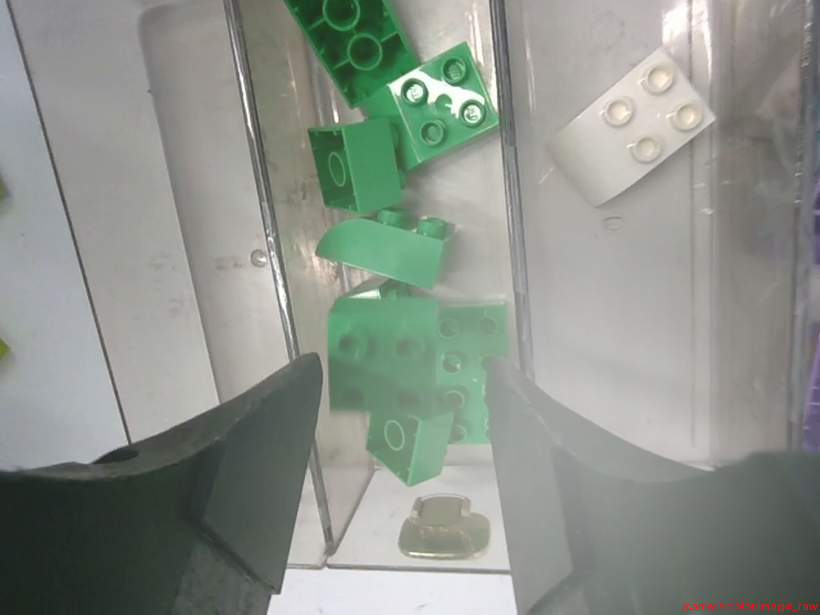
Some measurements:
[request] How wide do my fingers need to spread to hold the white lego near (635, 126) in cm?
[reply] About 3.1 centimetres.
